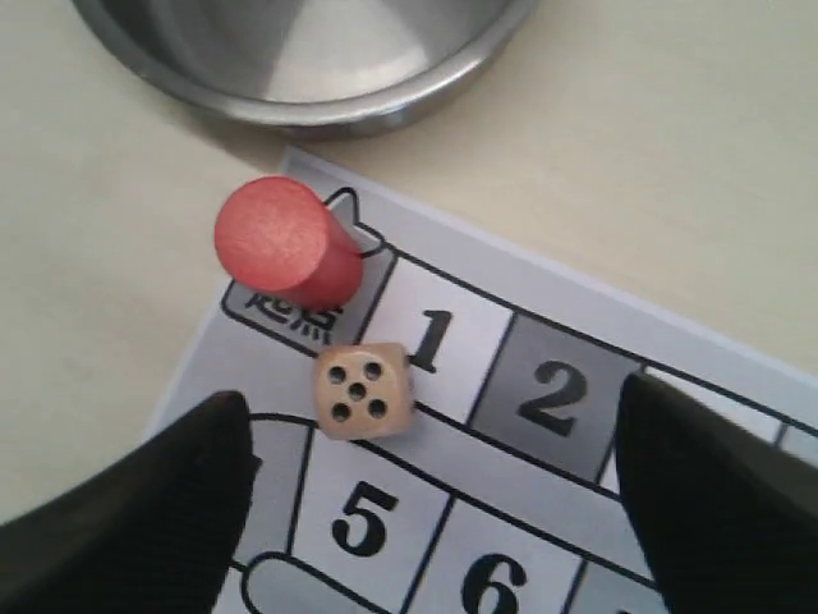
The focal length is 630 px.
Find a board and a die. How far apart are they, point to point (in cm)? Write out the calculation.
Board: at (483, 511), depth ≈ 21.4 cm
Die: at (362, 383), depth ≈ 19.5 cm
Offset across the image ≈ 6.1 cm
Depth offset = 21.4 - 19.5 = 1.9 cm
Distance = sqrt(offset across the image^2 + depth offset^2) = sqrt(6.1^2 + 1.9^2) = 6.4 cm
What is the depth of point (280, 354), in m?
0.229
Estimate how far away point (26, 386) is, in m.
0.236
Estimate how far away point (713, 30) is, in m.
0.234
